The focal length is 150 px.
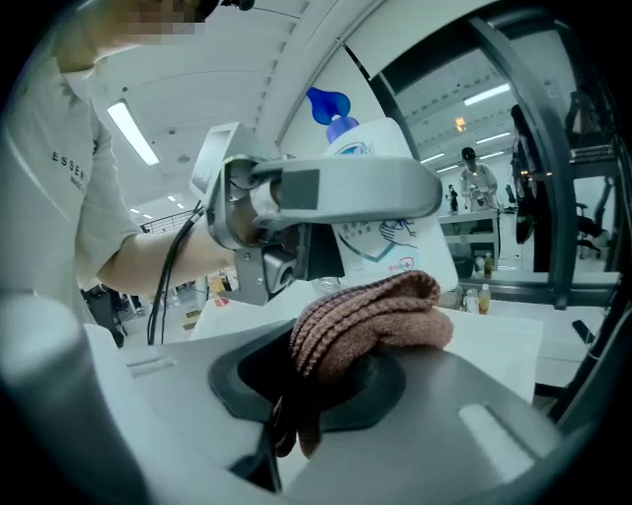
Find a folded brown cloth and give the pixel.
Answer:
(367, 318)

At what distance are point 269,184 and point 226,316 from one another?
24.52 inches

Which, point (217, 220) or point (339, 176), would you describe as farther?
point (217, 220)

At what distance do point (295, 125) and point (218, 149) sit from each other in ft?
6.756

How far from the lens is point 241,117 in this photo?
5.339 ft

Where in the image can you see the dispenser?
(373,252)

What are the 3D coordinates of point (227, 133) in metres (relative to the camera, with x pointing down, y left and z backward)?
(-0.099, 0.075, -0.100)

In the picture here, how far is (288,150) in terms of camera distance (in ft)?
6.178

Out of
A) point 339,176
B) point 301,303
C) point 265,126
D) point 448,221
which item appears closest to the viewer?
point 339,176

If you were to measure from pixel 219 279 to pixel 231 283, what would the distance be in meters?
0.069

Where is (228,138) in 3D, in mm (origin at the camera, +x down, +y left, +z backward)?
(-93, 73, -99)

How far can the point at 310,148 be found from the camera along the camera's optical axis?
1469mm

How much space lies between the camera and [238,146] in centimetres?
10.6

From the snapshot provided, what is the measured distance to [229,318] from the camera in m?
0.506

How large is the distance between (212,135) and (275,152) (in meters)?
2.540

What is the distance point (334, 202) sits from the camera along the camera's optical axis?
82mm

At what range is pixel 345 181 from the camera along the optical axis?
0.078 metres

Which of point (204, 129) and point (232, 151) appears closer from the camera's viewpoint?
point (232, 151)

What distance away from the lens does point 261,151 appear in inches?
4.91
